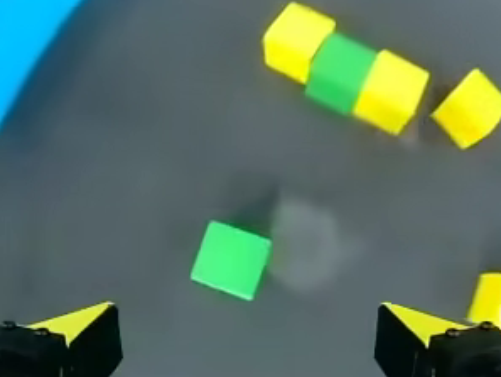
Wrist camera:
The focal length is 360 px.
If the picture were mirrored vertically, on which side of the yellow cube located at column 473, row 110 would the green cube located at column 233, row 256 show up, right or left?
Options: left | right
left
Imagine showing someone this image flipped left-to-right; which object would they see farther right, the green cube located at column 233, row 256 or the yellow cube located at column 473, row 110?
Options: the yellow cube | the green cube
the green cube
Ranking the objects by how close they appear to the image's bottom edge, closest first, does the green cube located at column 233, row 256 rank above the yellow cube located at column 473, row 110?
Options: no | yes
yes
A scanner reads this picture one horizontal line at a time, beginning with the top line. Which of the green cube located at column 233, row 256 or the yellow cube located at column 473, row 110 does it reach first?
Options: the yellow cube | the green cube
the yellow cube
